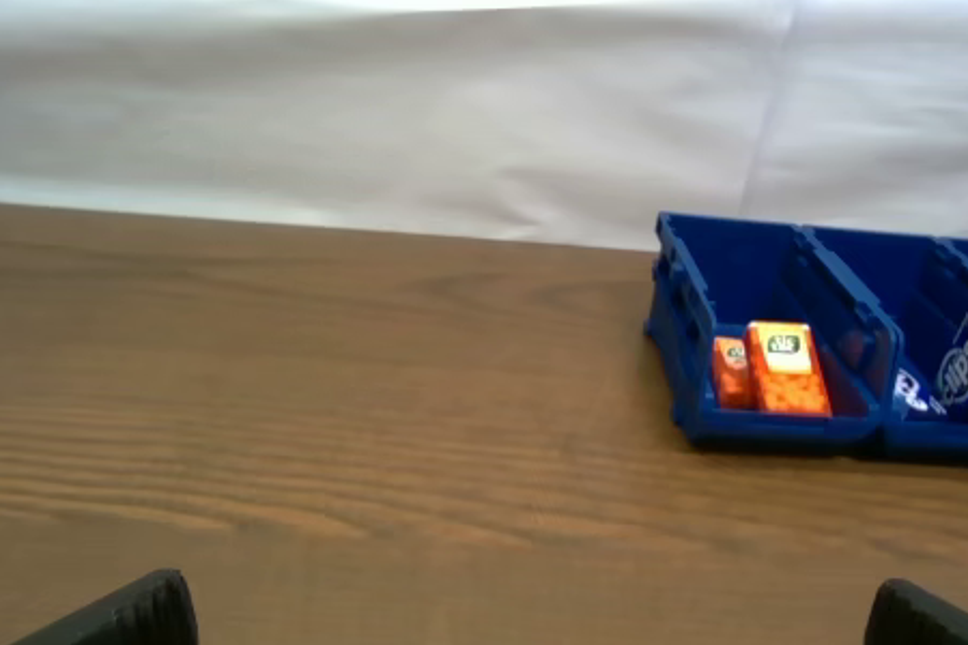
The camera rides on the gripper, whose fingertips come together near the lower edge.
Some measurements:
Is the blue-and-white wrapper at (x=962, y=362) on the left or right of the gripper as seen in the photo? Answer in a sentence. I'd say right.
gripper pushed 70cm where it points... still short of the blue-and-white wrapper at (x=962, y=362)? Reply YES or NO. NO
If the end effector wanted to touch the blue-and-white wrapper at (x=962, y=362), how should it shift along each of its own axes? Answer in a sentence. Move 24.4cm to the right, 10.9cm down and 31.2cm forward.
